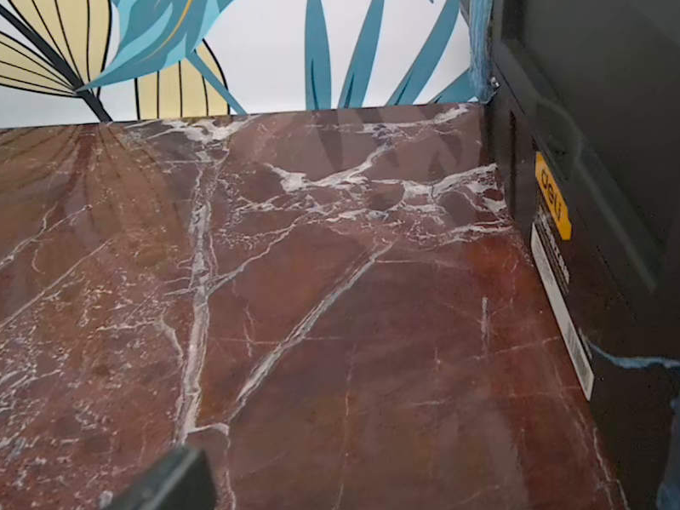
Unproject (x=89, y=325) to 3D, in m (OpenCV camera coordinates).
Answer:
(-0.119, 0.029, 0.338)

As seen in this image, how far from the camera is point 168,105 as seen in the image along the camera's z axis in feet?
1.730

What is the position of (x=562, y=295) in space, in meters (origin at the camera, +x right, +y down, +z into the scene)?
(0.100, 0.018, 0.248)

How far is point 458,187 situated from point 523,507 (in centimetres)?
20.0

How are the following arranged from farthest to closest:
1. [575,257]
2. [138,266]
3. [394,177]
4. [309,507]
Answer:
[394,177]
[138,266]
[309,507]
[575,257]

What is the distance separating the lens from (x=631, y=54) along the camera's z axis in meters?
0.147

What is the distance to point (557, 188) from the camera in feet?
0.739

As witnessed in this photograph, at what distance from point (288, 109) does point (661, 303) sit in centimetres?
42.7

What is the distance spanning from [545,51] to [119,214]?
0.289m

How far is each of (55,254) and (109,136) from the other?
0.427 ft

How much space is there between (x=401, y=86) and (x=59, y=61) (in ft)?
0.900

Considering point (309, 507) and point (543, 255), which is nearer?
point (309, 507)

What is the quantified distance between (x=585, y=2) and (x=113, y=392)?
0.257 meters

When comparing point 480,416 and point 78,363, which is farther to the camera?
point 78,363

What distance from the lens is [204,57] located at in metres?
0.498

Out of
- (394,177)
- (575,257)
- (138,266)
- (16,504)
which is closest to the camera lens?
(575,257)

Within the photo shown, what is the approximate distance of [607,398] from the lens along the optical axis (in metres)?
0.211

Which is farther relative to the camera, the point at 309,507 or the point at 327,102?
the point at 327,102

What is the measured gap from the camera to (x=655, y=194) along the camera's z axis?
0.143 m

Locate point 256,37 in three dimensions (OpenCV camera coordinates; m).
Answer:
(-0.066, -0.169, 0.483)

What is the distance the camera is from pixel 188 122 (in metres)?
0.489

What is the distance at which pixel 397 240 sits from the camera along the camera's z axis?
34.6 centimetres

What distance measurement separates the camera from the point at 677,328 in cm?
12.7
